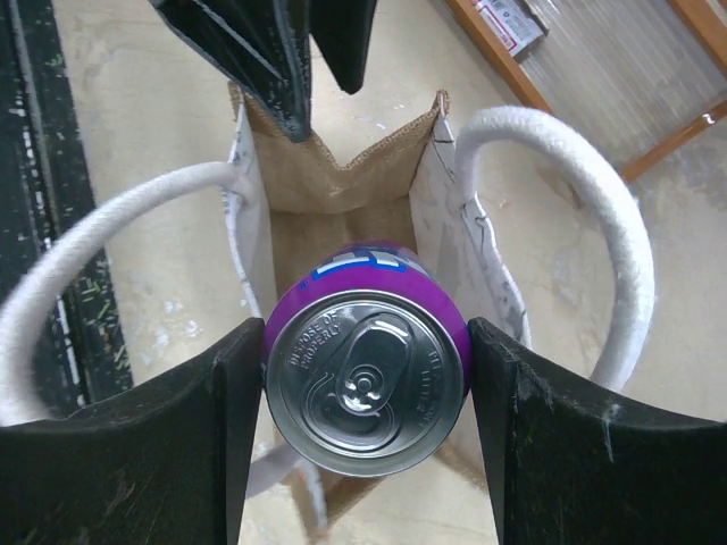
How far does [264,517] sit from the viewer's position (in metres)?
0.344

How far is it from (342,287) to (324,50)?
0.164 m

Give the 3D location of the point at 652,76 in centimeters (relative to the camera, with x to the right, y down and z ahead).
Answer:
(25.1, -18.0, 39.3)

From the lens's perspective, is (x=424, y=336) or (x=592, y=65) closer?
(x=424, y=336)

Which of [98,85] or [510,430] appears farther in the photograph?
[98,85]

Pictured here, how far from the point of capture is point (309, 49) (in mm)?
178

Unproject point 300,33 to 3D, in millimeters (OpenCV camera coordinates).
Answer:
(-27, -93, 168)

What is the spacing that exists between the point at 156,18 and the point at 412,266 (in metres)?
0.373

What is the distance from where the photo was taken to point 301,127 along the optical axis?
0.208 metres

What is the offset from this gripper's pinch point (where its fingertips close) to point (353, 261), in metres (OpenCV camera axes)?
(-0.004, -0.021, -0.020)

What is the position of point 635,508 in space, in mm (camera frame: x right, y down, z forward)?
(35, 30, 58)

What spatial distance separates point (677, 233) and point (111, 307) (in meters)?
0.484

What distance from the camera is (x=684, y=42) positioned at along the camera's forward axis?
15.60 inches

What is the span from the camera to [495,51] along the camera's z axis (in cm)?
35.7

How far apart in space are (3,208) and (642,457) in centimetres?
44.5

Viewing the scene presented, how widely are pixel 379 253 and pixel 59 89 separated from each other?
14.78 inches

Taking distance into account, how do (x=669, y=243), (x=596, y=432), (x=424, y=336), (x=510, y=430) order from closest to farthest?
(x=596, y=432)
(x=510, y=430)
(x=424, y=336)
(x=669, y=243)

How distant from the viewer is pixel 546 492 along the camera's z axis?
0.080m

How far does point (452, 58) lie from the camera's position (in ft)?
1.261

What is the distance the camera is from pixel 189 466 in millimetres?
81

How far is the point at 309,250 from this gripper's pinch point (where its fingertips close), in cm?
22.0

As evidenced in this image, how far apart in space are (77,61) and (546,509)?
0.456 meters

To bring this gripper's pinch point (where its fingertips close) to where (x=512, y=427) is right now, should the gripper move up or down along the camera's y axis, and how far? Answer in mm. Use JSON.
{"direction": "down", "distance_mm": 17}

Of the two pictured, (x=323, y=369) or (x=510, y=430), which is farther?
(x=323, y=369)

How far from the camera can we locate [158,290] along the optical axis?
0.354 metres

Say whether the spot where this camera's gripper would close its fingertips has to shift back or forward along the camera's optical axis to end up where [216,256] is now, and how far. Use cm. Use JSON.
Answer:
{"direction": "forward", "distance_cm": 21.0}

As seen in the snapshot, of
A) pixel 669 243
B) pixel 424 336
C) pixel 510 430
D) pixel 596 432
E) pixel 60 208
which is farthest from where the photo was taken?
pixel 669 243
